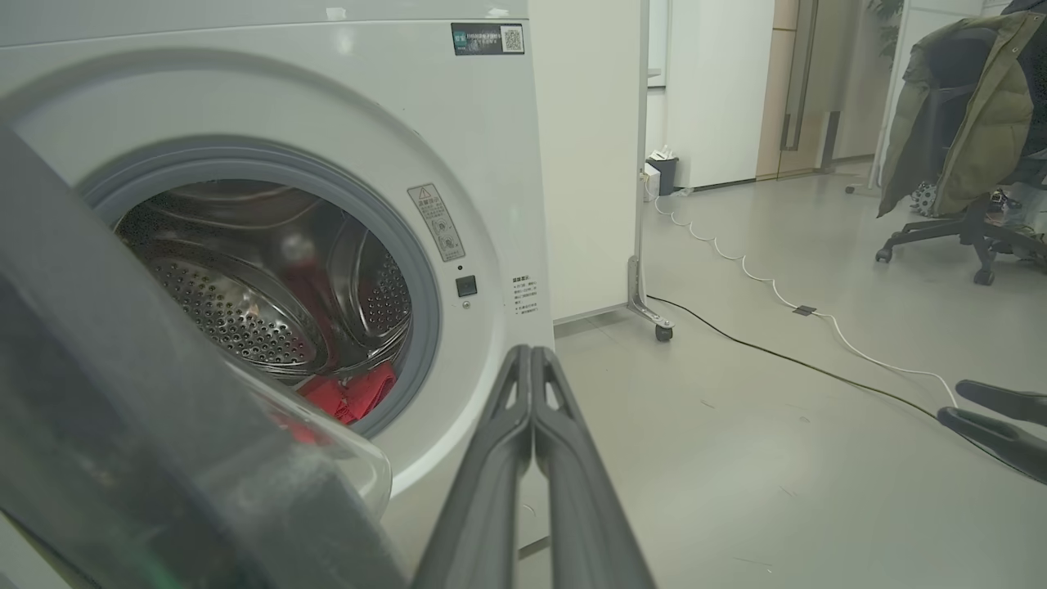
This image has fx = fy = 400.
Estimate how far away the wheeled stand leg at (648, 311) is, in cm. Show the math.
True size: about 22.2 cm
Opposite edges: (628, 274), (665, 341)
Size in pixels = sqrt((665 - 628)^2 + (341 - 274)^2) = 77 px
Distance from the camera = focal length * true size / size in pixels = 400 * 22.2 / 77 = 115.3 cm
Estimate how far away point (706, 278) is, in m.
1.456
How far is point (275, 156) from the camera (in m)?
0.284
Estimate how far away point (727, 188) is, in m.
2.788
